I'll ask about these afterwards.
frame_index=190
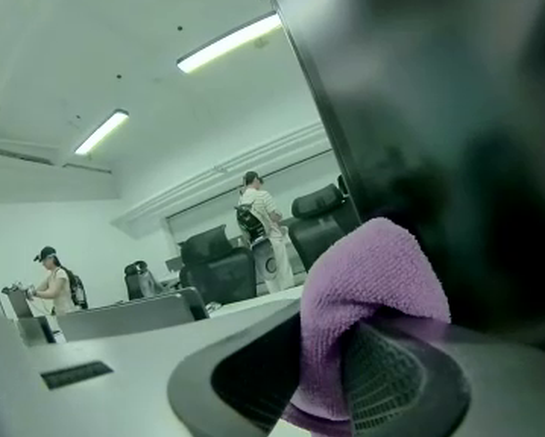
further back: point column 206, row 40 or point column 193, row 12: Point column 206, row 40.
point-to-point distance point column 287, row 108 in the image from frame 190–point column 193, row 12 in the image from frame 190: 1.86 metres.
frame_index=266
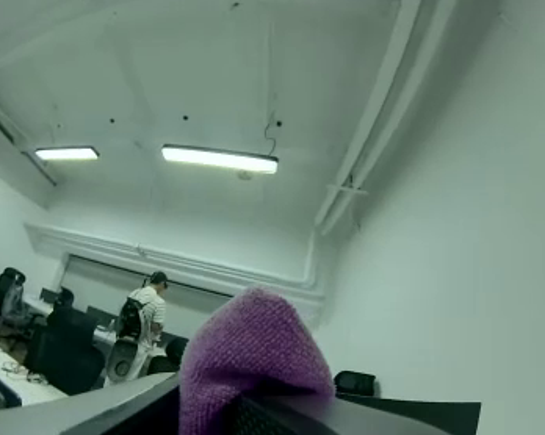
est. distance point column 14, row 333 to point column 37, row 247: 2.04 metres.
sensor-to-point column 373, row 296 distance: 2.20 metres.
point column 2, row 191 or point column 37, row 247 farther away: Point column 37, row 247.
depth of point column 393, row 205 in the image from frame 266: 2.24 metres.
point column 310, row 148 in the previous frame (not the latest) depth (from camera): 3.52 metres.
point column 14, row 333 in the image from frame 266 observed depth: 1.94 metres.
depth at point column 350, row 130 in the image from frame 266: 2.61 metres.
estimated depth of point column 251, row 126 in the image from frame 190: 3.54 metres.
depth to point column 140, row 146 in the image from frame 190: 4.41 metres.
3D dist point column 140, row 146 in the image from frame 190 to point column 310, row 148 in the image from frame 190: 3.47 metres.
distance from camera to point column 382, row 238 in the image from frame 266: 2.31 metres.
